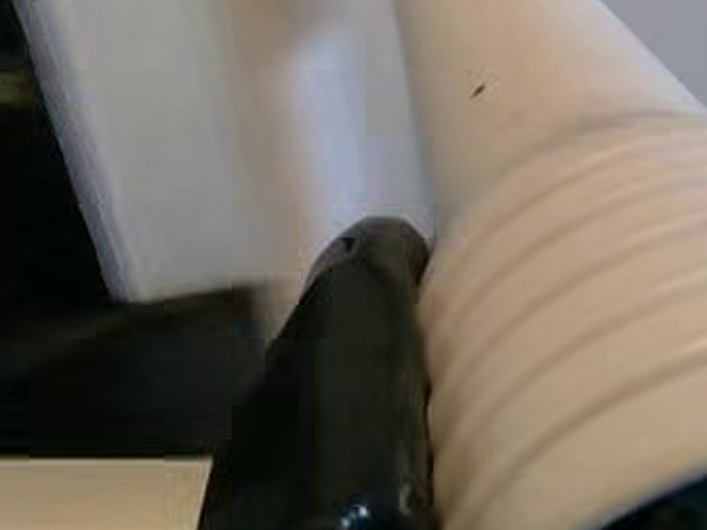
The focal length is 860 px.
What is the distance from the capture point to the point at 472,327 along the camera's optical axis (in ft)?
0.219

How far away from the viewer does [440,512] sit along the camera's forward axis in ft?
0.214

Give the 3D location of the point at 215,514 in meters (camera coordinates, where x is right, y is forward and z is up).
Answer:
(-0.010, 0.068, -0.019)

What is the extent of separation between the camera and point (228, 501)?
0.067m

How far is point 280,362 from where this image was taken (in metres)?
0.070

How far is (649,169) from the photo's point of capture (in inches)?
2.58

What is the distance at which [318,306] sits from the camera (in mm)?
72

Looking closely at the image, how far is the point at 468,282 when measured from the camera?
0.070 m

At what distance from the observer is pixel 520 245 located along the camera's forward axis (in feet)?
0.219

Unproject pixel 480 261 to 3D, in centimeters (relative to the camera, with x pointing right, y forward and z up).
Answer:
(1.0, 7.0, 0.0)

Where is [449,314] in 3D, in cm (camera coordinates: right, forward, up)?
(0.8, 7.0, -0.4)

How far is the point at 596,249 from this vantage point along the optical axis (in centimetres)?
6.2
